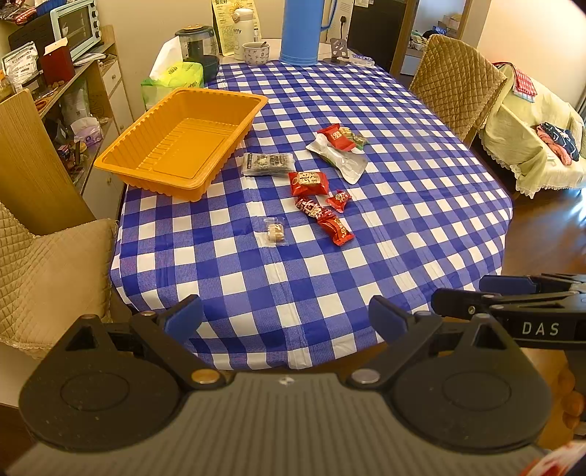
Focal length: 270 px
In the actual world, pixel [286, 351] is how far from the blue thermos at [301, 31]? 860 millimeters.
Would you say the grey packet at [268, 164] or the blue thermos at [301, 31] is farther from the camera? The blue thermos.
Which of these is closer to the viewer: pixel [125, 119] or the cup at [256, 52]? The cup at [256, 52].
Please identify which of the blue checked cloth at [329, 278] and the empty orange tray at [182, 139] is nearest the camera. The blue checked cloth.
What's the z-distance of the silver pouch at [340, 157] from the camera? 452 millimeters.
